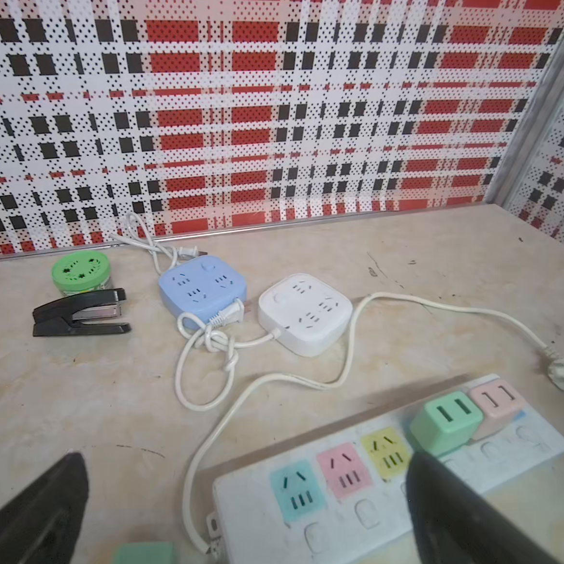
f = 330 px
If the two objects switched spots, which would shift left in the camera's view, the free socket at (297, 490) or the blurred green block at (143, 560)?
1: the free socket
2: the blurred green block
Answer: 1
To push the free socket at (297, 490) closer to the blurred green block at (143, 560), which way in the camera image should the gripper shove it, left or right?
1: right
2: left
Answer: 2
